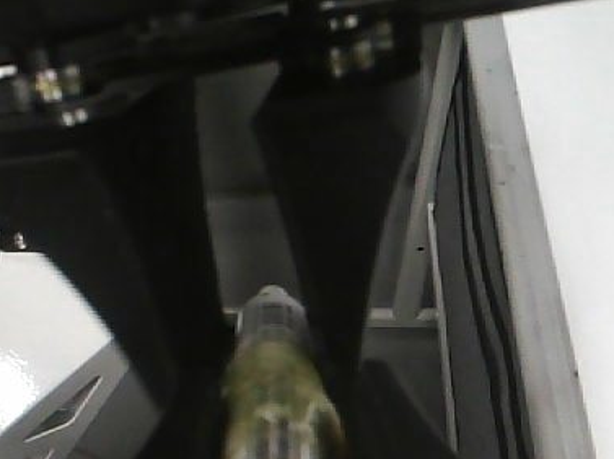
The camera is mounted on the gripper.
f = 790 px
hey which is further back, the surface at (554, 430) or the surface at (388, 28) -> the surface at (554, 430)
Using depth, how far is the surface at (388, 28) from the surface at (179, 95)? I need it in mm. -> ~34 mm
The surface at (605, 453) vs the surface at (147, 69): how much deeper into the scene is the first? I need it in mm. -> ~159 mm
